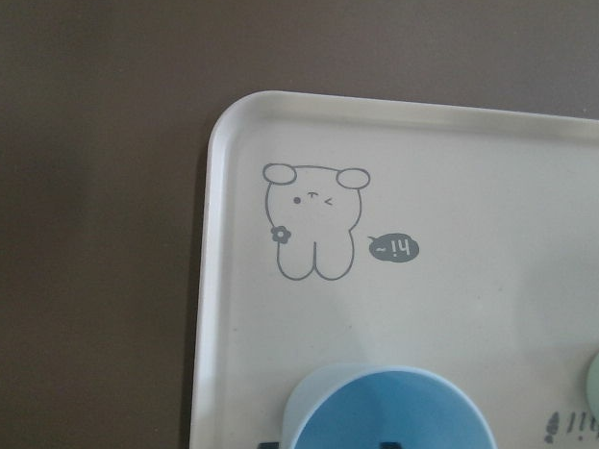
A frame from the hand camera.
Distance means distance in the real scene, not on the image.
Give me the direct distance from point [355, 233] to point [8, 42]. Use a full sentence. In the real scene, point [355, 233] and point [8, 42] are separated by 8.3 inches, point to point.
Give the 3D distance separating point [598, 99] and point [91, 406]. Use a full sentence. The real-world distance between point [598, 99] and point [91, 406] is approximately 13.5 inches.
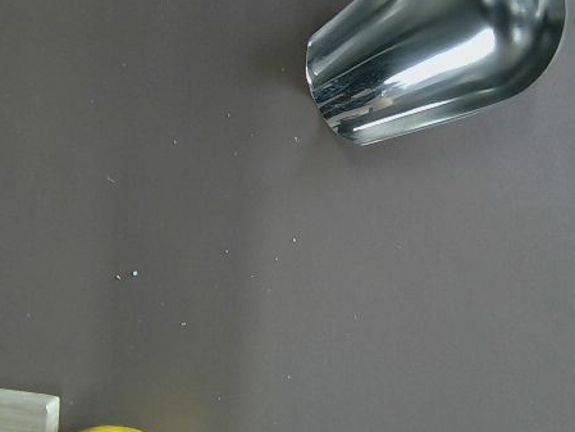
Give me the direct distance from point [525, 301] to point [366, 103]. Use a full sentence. In the real scene, point [525, 301] and point [366, 103] are separated by 6.2 inches, point to point.
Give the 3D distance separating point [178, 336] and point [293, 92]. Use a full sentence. The real-world distance between point [178, 336] and point [293, 92] is approximately 6.7 inches.
